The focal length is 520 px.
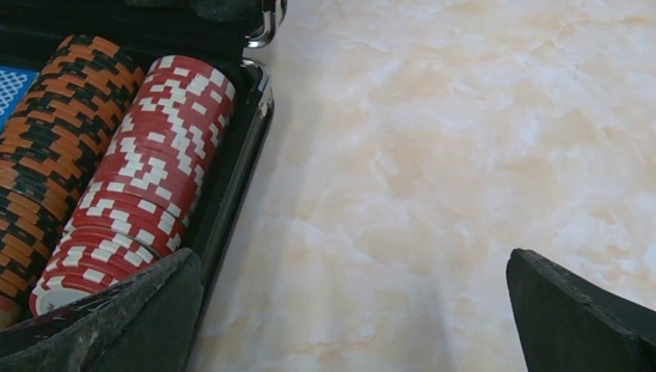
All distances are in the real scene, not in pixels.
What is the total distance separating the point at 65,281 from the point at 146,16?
128 millimetres

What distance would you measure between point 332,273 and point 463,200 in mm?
70

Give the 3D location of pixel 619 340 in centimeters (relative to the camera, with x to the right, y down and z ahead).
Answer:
(4.8, 2.6, 8.1)

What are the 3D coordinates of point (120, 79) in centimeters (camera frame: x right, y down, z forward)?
(-8.7, -4.5, 22.6)

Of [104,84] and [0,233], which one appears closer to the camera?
[0,233]

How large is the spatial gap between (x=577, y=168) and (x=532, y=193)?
0.099 ft

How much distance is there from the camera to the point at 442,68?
11.10 inches

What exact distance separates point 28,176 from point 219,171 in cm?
6.7

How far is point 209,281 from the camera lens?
0.686ft

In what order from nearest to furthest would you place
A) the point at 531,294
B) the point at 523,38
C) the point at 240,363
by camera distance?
the point at 531,294 → the point at 240,363 → the point at 523,38

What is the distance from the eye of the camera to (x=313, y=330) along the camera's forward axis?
0.679 feet

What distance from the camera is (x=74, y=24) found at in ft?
0.785

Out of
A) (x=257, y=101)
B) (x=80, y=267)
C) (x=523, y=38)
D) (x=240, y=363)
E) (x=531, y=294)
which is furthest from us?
(x=523, y=38)

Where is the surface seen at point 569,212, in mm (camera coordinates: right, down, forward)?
(113, 12, 233)

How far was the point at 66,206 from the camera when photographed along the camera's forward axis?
20.1 cm

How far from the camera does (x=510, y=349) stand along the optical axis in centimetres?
20.1

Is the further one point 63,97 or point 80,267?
point 63,97

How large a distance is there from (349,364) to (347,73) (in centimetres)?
15.3

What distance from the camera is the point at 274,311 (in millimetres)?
212

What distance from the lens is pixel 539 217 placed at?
9.14 inches

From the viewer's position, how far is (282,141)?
25.7cm

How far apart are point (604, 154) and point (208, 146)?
0.627ft

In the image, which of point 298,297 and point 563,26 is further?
point 563,26
